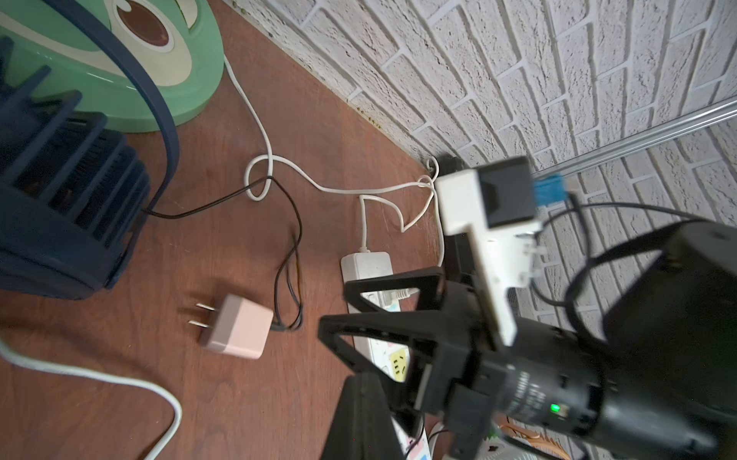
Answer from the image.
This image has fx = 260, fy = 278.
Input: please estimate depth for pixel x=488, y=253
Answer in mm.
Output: Approximately 126 mm.
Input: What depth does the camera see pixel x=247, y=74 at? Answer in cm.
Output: Approximately 29.9 cm.
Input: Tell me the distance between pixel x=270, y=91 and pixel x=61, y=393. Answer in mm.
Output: Approximately 312 mm.
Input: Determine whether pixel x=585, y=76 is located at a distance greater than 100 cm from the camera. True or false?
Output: False.
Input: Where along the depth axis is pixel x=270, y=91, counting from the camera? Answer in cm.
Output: Approximately 32.0 cm.
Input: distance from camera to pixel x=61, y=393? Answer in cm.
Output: Approximately 15.0 cm.
